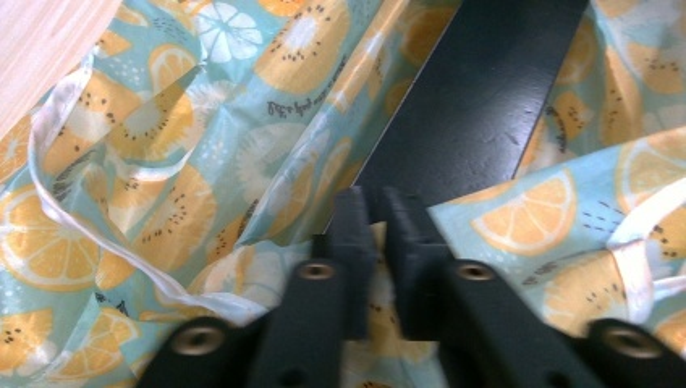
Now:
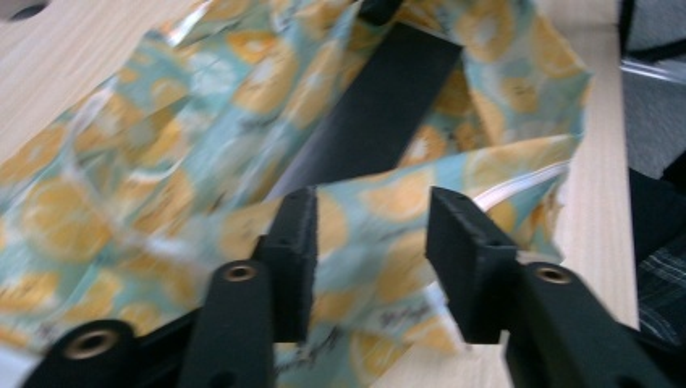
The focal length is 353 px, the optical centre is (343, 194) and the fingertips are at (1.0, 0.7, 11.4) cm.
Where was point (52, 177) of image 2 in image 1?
[27, 184]
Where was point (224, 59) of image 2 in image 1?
[245, 10]
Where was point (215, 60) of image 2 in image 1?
[235, 13]
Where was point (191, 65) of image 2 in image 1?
[202, 21]
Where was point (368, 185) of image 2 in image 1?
[482, 205]
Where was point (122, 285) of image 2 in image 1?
[137, 326]
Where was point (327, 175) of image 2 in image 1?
[407, 183]
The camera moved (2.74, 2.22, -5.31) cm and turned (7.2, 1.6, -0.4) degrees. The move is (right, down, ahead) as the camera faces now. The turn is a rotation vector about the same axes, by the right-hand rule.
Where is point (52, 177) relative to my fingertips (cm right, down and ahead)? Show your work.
Same point in image 1: (27, 184)
Lens distortion: small
With the camera's turn undone = (27, 184) rotated by (-7.2, -1.6, 0.4) degrees = (7, 226)
Disparity in y = 226 - 177 = 49 px
Pixels from centre = 226 - 194 = 32 px
Depth = (focal length · move down - pixels from centre · move ahead) / disparity = (353 · 2.22 - 32 · (-5.31)) / 49 = (783.66 - (-169.92)) / 49 = 953.58 / 49 = 19.5 cm
Right of the camera ≈ -16.3 cm
Down from the camera ≈ -1.0 cm
Offset = (right, down, depth) - fingertips = (-16.3, -1.0, 19.5) - (1.0, 0.7, 11.4) = (-17.3, -1.7, 8.1) cm
Would the fingertips close on that exact spot? no
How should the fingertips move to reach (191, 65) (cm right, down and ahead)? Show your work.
Same point in image 1: (202, 21)
Lens distortion: small
With the camera's turn undone = (202, 21) rotated by (-7.2, -1.6, 0.4) degrees = (199, 71)
Disparity in x = 199 - 191 = 8 px, too small to triangulate
Estimated depth ≈ 24.9 cm
Right of the camera = (x - centre x) · depth / focal length = (191 - 343) · 24.9 / 353 = -10.7 cm
Down from the camera = (y - centre y) · depth / focal length = (65 - 194) · 24.9 / 353 = -9.1 cm
Offset = (right, down, depth) - fingertips = (-10.7, -9.1, 24.9) - (1.0, 0.7, 11.4) = (-11.7, -9.8, 13.5) cm
Would the fingertips close on that exact spot? no
